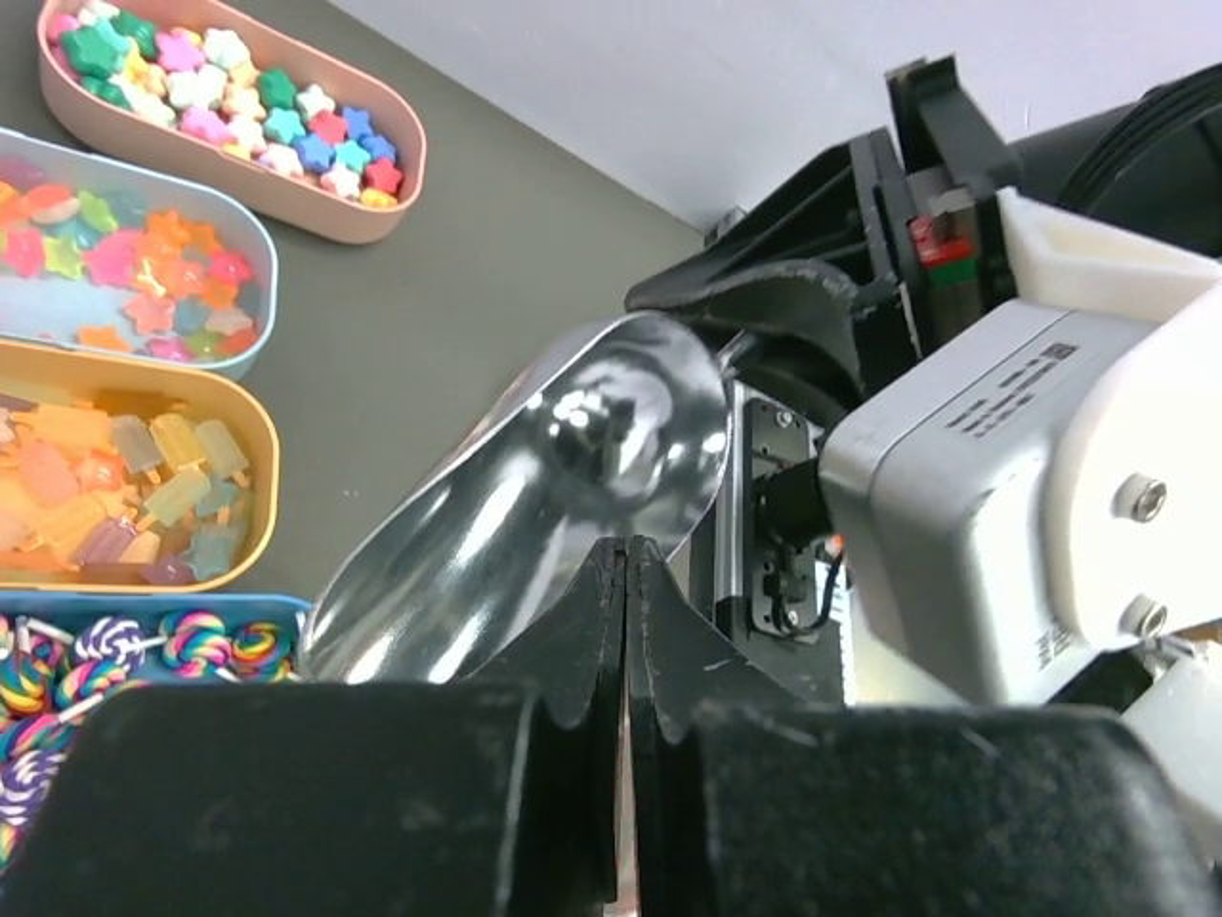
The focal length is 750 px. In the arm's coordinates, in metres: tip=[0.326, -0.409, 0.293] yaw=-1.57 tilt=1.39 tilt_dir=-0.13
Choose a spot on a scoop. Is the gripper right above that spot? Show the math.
Scoop: at (600, 444)
Going straight down, the gripper lands at: (625, 555)
Gap right in the picture ≈ 0.005 m (as if seen from straight overhead; perspective puts the point's pixel left of the landing spot)
Gap up in the picture ≈ 0.035 m
Picture right, in the arm's axes = (cos(yaw), sin(yaw)) = (cos(-1.57), sin(-1.57)) = (0.001, -1.000)
Picture up, in the arm's axes = (-sin(yaw), cos(yaw)) = (1.000, 0.001)
Move = gap right · picture right + gap up · picture up = 0.005 · (0.001, -1.000) + 0.035 · (1.000, 0.001) = (0.035, -0.005) m
New position = tip + move = (0.326, -0.409) + (0.035, -0.005) = (0.361, -0.414) m
Distance to move = √(0.035² + (-0.005)²) = 0.035 m
Lined up (within 0.02 m)? 0.035 ≥ 0.02, so no
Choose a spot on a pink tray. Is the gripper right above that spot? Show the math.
Pink tray: at (104, 125)
Going straight down, the gripper lands at: (625, 555)
Gap right in the picture ≈ -0.158 m
Gap up in the picture ≈ 0.258 m
Picture right, in the arm's axes = (cos(yaw), sin(yaw)) = (cos(-1.57), sin(-1.57)) = (0.001, -1.000)
Picture up, in the arm's axes = (-sin(yaw), cos(yaw)) = (1.000, 0.001)
Move = gap right · picture right + gap up · picture up = -0.158 · (0.001, -1.000) + 0.258 · (1.000, 0.001) = (0.258, 0.158) m
New position = tip + move = (0.326, -0.409) + (0.258, 0.158) = (0.584, -0.251) m
Distance to move = √(0.258² + 0.158²) = 0.303 m
Lined up (within 0.02 m)? 0.303 ≥ 0.02, so no
